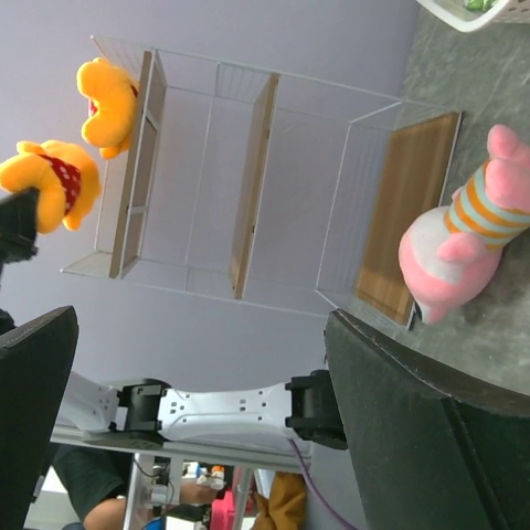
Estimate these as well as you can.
Which way, right or left, is the wrong direction to pan the camera to centre the striped shirt at pixel x=474, y=214? left
Drag the striped shirt at pixel x=474, y=214 horizontally toward the nearest side edge of the frame. Which of its sides is at the back, right or left? left
Pulling the pink toy at pixel x=452, y=245 to centre it in the picture: is the leading edge its right or left side? left
